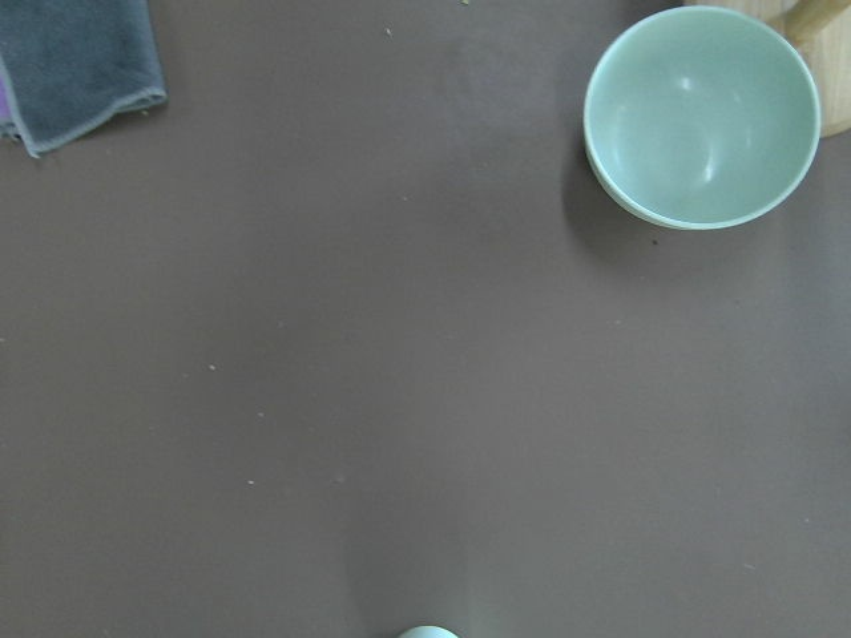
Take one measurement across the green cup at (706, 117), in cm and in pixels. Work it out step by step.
Actual size ≈ 13.4 cm
Edges: (584, 117), (819, 117)
Apparent size = 819 - 584 = 235 px
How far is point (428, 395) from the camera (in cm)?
40.7
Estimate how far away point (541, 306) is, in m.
0.408
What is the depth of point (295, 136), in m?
0.426
